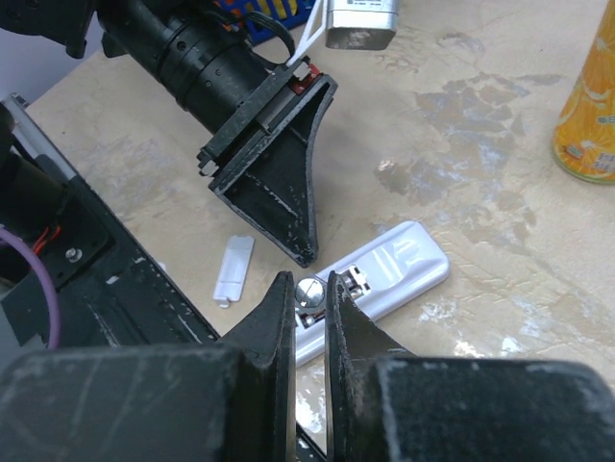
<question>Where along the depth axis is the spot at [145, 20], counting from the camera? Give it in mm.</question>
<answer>Its depth is about 217mm.</answer>
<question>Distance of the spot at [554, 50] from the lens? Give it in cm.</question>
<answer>32.1cm.</answer>
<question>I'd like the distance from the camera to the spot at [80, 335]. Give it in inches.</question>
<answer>12.2in, roughly.</answer>
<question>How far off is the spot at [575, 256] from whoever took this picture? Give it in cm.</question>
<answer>Close to 23.9cm.</answer>
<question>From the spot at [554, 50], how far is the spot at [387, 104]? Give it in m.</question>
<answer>About 0.147m.</answer>
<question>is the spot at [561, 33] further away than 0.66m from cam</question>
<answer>no</answer>
